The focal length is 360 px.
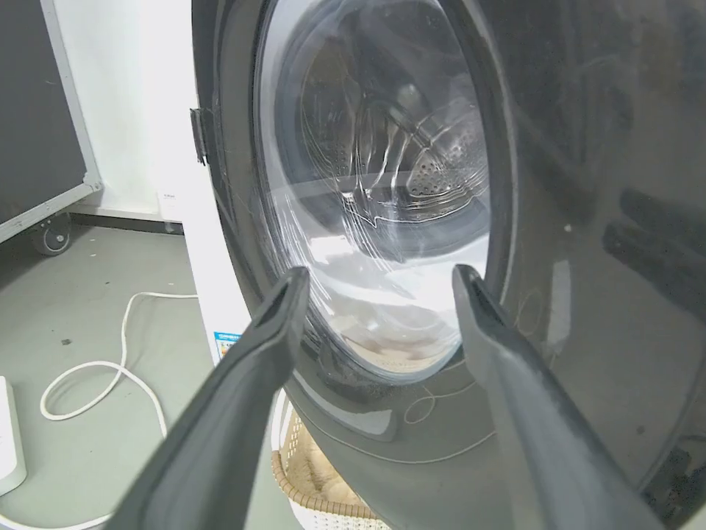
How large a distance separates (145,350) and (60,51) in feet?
2.596

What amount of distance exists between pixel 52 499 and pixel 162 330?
0.347 meters

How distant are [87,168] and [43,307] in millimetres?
422

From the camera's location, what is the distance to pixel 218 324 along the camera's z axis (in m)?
0.611

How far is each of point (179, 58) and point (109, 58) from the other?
0.748 m

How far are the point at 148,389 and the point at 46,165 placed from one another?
0.683 meters

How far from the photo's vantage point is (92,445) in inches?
23.89

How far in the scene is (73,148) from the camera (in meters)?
1.030

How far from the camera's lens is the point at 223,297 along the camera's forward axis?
580 mm

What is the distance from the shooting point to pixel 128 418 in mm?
648

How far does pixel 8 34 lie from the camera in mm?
798

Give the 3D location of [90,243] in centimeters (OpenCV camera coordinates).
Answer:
(-78.9, -6.6, 114.7)

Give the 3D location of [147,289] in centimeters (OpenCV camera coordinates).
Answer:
(-51.4, 6.2, 95.7)

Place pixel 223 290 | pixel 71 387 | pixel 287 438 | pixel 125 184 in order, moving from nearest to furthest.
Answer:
1. pixel 287 438
2. pixel 223 290
3. pixel 71 387
4. pixel 125 184

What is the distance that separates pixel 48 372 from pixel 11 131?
0.563 meters

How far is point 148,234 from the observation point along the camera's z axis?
1197 mm

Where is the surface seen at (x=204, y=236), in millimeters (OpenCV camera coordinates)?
(-205, -40, 524)

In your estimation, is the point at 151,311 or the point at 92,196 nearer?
the point at 151,311

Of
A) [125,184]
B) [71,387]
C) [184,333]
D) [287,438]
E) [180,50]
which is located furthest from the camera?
[125,184]

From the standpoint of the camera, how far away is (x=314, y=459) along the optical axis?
0.484 meters

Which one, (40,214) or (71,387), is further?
(40,214)

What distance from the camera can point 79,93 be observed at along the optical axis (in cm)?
99.8

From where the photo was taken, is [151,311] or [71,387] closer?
[71,387]
